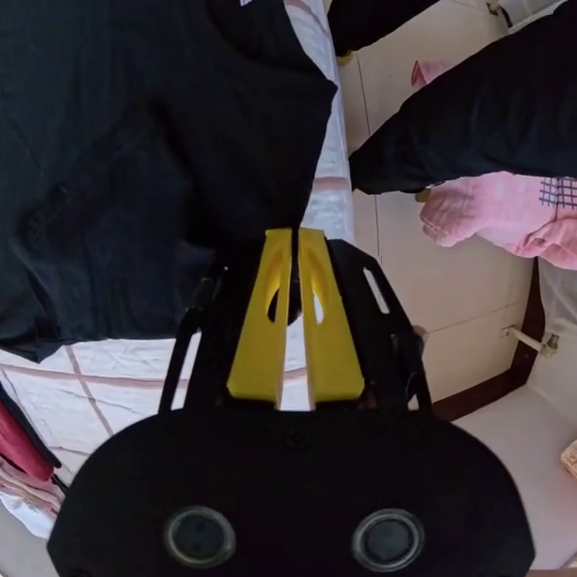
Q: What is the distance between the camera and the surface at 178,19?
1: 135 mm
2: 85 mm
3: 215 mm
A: 1
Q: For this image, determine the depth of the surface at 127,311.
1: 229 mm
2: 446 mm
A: 1
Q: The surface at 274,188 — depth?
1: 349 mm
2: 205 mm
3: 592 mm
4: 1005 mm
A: 2
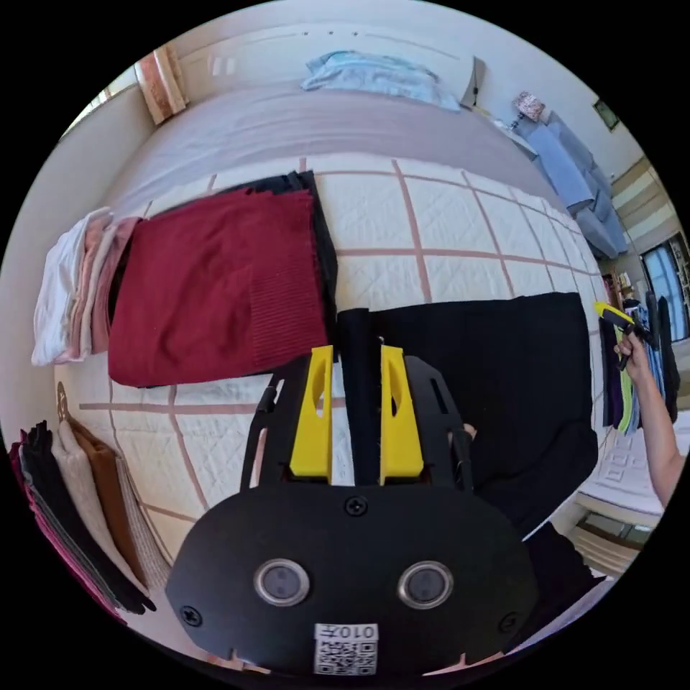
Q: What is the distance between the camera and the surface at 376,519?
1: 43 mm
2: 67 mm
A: 1
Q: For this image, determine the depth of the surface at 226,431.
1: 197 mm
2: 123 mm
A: 1
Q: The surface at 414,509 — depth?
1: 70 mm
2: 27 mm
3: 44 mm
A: 3
